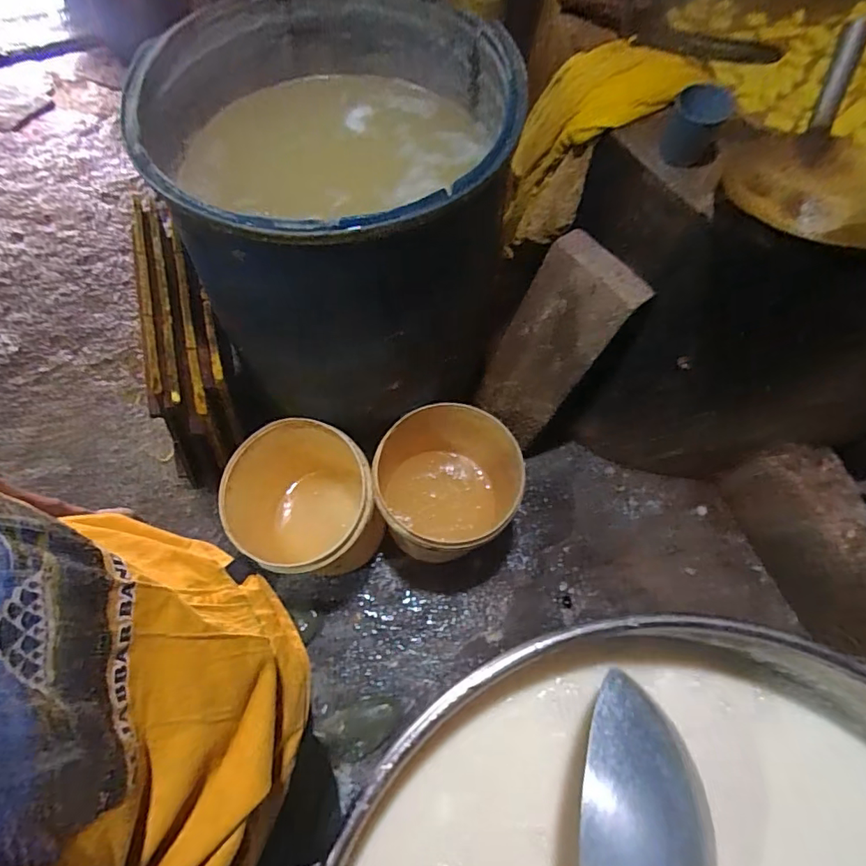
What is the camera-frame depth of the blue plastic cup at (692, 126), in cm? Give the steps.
Edges: (714, 84), (677, 168)
Real size across the view ≈ 14.1 cm
Size in the image = sqrt((714 - 677)^2 + (168 - 84)^2) = 92 px
Focal length ≈ 530 px
Distance = focal length * real size / size in the image = 530 * 14.1 / 92 = 81.2 cm
